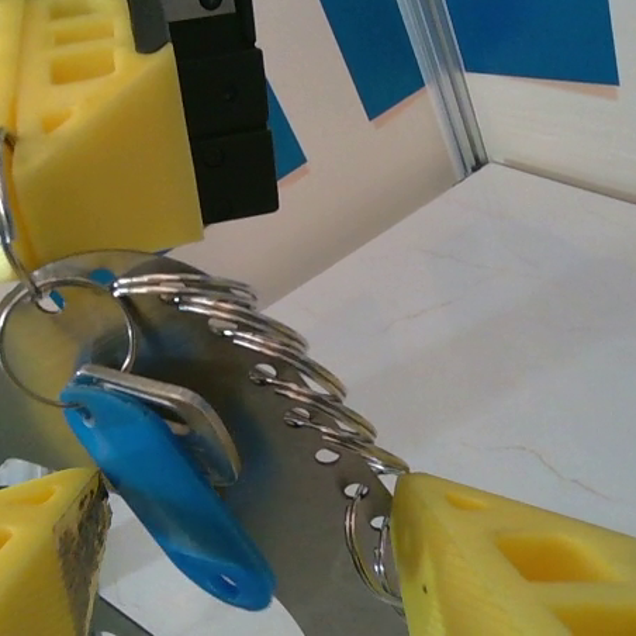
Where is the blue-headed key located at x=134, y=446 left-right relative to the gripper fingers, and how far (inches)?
Left 0.7 in.
